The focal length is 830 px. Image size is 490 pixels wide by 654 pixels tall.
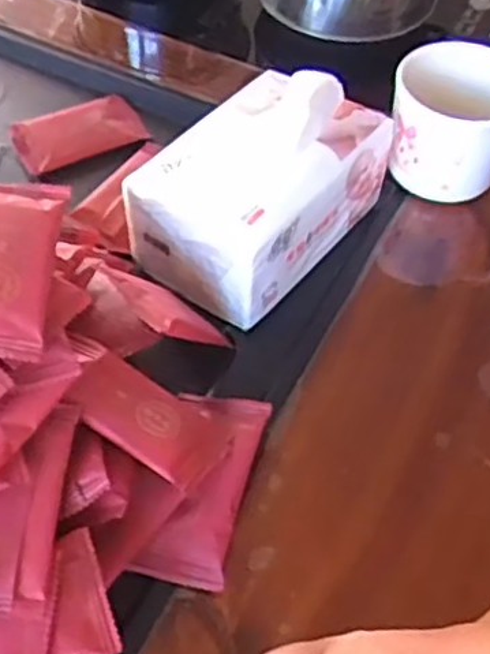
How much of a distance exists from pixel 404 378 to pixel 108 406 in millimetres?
160

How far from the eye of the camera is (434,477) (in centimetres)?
40.8

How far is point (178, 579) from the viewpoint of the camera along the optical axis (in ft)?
1.21

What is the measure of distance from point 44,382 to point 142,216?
13.8 cm

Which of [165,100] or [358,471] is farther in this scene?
[165,100]

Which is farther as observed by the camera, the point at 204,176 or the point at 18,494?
the point at 204,176

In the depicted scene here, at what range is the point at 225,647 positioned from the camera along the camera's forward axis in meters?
0.36

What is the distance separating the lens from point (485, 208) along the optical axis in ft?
1.71

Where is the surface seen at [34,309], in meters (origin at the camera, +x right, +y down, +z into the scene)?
(-0.088, -0.007, 0.341)

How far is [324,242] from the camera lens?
481 mm

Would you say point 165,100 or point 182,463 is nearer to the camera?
point 182,463

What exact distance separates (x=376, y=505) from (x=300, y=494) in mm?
35

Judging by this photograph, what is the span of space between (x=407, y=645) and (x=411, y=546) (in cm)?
7.4

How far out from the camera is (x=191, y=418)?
0.39m

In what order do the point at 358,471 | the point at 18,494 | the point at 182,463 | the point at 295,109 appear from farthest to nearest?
the point at 295,109 → the point at 358,471 → the point at 182,463 → the point at 18,494

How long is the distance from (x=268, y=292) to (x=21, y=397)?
16.5 centimetres

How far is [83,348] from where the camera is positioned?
14.28 inches

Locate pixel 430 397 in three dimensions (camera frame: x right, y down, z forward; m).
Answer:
(0.096, 0.036, 0.434)

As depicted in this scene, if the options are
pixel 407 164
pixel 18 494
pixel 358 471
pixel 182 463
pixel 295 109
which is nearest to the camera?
pixel 18 494

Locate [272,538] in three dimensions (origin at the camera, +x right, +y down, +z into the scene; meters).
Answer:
(0.012, 0.096, 0.384)

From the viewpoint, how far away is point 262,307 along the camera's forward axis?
0.46 meters

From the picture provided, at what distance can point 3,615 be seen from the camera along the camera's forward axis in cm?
31.1

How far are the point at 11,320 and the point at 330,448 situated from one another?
170 millimetres
